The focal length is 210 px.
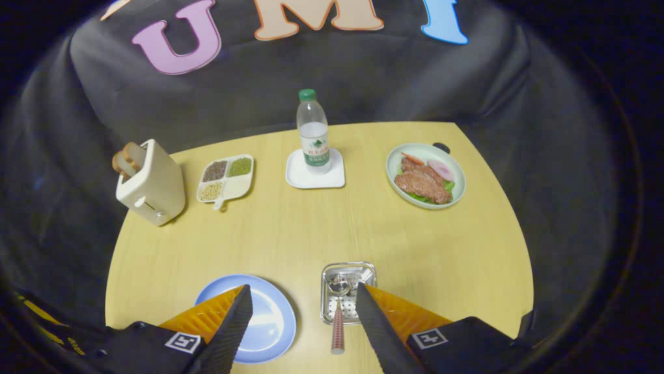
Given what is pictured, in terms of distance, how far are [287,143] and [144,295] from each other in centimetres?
62.4

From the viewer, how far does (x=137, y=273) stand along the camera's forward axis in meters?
0.330

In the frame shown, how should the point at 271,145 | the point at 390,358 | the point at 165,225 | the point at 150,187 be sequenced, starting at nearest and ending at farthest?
the point at 390,358
the point at 150,187
the point at 165,225
the point at 271,145

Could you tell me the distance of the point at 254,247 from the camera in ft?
1.299

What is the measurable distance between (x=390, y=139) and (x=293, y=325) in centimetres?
56.8

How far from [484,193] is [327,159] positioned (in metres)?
0.420

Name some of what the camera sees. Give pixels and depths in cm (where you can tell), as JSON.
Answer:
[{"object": "blue plate", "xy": [269, 324], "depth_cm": 28.7}, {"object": "spoon", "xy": [338, 334]}, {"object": "yellow table", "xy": [289, 236], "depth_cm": 41.0}, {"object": "cream toaster", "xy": [151, 184], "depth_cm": 34.9}, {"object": "water bottle", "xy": [312, 131]}, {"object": "shiny metal cutlery holder", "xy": [349, 269]}]

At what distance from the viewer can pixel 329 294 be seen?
0.296 metres

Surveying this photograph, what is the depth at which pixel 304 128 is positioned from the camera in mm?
399

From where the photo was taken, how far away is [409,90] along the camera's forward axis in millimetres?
571

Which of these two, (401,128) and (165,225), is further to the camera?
(401,128)

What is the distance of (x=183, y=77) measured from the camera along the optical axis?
1.474ft

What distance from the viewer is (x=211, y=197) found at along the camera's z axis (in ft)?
1.525

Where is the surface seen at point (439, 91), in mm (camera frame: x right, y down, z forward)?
(355, -357, 557)

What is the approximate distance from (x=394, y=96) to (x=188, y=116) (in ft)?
2.248

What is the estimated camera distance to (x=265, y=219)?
44.0cm

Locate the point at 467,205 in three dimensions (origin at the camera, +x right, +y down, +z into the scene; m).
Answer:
(0.326, 0.041, 0.432)

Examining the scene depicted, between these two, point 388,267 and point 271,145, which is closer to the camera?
point 388,267
